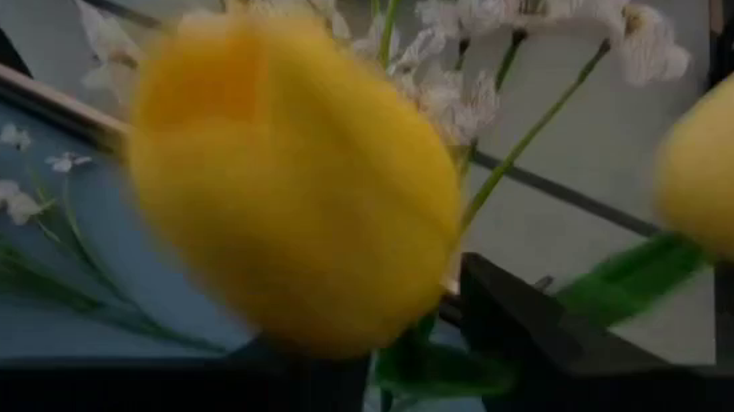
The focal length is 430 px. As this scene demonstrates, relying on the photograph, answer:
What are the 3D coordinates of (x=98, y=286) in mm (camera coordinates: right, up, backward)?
(-216, -64, -354)

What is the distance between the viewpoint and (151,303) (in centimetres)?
35.6

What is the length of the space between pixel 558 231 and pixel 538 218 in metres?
0.08

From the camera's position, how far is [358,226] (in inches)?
2.62

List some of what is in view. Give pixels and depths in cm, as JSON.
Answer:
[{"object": "white blossoms", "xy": [483, 14], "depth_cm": 11.8}, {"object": "buds", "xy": [296, 182], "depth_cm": 6.2}]

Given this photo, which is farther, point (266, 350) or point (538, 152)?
point (538, 152)

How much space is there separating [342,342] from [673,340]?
64.73 inches

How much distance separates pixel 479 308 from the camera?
0.292 ft

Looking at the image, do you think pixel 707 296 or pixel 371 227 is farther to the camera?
pixel 707 296

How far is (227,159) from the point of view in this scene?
59 millimetres

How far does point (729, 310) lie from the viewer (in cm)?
142.3

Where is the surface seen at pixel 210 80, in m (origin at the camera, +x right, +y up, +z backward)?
(-0.021, 0.017, -0.059)

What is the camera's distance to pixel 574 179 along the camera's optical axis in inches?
66.26

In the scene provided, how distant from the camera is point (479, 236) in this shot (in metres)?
1.48

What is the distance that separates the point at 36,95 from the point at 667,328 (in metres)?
1.67

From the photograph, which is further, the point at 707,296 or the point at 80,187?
the point at 707,296

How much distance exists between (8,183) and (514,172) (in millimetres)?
1554

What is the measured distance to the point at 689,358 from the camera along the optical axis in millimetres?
1307
